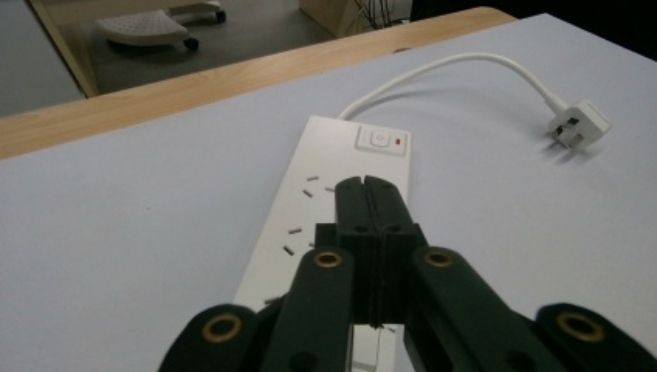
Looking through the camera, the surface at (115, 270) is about 206 millimeters away.
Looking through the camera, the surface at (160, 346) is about 179 millimeters away.
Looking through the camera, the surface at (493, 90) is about 361 millimeters away.
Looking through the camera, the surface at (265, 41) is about 1668 millimeters away.
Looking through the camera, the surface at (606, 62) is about 414 millimeters away.
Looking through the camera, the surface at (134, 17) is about 1535 millimeters away.
